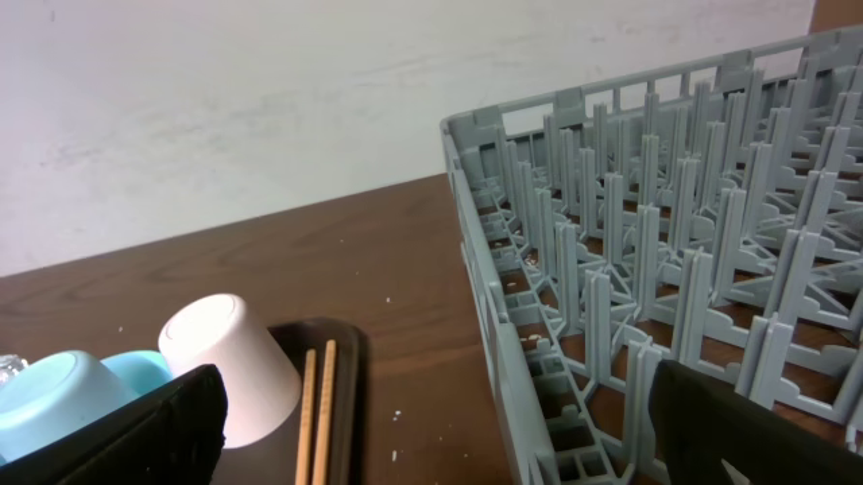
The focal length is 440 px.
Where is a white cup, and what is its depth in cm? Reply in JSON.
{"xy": [213, 334], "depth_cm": 26.7}
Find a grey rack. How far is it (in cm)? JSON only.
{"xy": [780, 217], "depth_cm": 34.5}
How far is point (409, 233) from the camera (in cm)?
49.5
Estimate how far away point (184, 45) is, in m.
0.508
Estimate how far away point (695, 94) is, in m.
0.400
